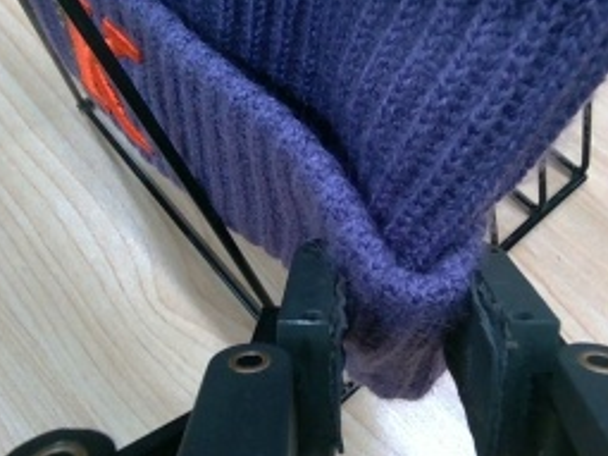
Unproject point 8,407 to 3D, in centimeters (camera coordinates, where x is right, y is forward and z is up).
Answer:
(-11.4, 20.9, -7.0)

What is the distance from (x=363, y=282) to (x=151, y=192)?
190mm

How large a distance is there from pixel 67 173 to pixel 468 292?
22.6 cm

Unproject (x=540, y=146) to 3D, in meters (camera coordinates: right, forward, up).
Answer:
(0.030, 0.063, 0.010)

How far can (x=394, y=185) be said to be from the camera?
0.231 feet

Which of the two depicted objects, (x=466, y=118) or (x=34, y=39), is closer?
(x=466, y=118)

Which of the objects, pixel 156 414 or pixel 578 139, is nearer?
pixel 156 414

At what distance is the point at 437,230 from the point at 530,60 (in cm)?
2.4

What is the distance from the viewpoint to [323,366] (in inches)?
2.63

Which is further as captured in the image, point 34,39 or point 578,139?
point 34,39

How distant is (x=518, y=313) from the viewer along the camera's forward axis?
0.219 ft

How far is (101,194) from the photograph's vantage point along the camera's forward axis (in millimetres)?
247

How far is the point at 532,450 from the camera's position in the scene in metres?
0.07

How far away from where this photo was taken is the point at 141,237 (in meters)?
0.24

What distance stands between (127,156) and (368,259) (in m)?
0.21

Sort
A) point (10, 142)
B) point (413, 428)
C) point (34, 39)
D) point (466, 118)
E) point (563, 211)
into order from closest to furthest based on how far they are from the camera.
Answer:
point (466, 118)
point (413, 428)
point (563, 211)
point (10, 142)
point (34, 39)

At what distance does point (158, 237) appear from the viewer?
0.24 meters

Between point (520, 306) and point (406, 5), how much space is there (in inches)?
1.64

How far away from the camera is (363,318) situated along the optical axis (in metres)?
0.08

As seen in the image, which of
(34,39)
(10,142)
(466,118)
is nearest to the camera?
(466,118)

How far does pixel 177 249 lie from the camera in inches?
9.16

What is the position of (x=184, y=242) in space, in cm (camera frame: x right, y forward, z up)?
(-5.2, 23.4, -0.7)

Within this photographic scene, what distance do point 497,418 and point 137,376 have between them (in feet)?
0.57
